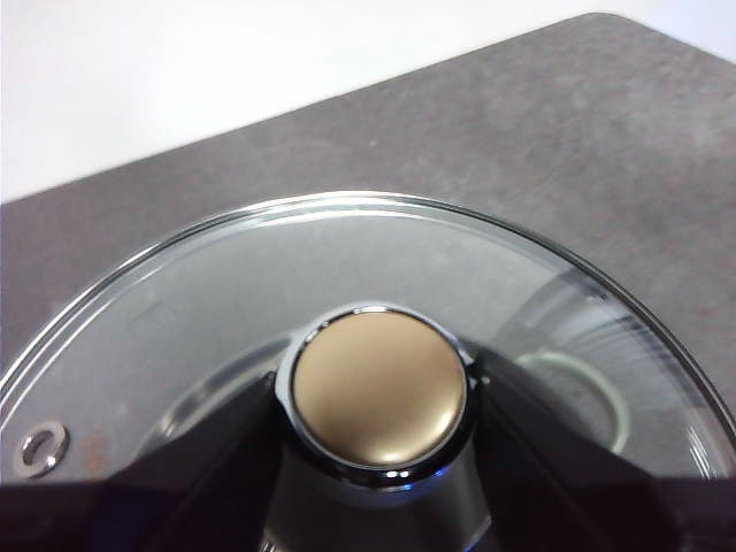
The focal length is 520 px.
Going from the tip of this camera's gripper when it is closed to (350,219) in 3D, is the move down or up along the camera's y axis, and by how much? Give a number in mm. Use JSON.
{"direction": "up", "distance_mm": 53}

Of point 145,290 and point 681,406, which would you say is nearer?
point 681,406

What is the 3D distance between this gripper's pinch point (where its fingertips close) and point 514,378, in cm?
7.9

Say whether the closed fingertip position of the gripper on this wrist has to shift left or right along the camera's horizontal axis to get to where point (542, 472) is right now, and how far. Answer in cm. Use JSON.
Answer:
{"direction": "right", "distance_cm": 2.6}

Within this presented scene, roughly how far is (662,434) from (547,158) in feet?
1.696

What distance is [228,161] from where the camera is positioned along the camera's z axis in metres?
0.648

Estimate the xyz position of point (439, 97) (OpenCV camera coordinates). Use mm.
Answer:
(90, -254, 740)

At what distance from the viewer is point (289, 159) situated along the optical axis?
0.649 metres

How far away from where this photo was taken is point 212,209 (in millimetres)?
588

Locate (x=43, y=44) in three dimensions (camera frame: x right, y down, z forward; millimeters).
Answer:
(-328, -229, 513)

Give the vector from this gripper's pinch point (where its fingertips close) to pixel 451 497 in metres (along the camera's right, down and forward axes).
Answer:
(0.017, 0.023, -0.013)

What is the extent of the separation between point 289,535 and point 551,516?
6.0cm

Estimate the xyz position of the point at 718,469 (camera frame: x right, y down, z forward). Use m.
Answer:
(0.104, 0.059, 0.159)

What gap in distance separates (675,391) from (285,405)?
141 mm

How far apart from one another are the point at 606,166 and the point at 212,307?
0.553 meters

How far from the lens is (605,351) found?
0.193m

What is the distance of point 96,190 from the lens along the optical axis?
620 mm

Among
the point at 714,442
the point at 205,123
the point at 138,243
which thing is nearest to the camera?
the point at 714,442

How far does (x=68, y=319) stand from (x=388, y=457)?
0.151 metres

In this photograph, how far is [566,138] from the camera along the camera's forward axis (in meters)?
0.663

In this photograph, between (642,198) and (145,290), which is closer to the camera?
(145,290)

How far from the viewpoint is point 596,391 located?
18.7cm

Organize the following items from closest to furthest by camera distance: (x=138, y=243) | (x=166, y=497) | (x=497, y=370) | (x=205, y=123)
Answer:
(x=166, y=497) → (x=497, y=370) → (x=138, y=243) → (x=205, y=123)

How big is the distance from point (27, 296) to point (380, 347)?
1.747ft

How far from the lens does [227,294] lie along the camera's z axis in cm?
21.5

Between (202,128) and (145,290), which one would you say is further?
(202,128)

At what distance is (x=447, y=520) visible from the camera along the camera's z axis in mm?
121
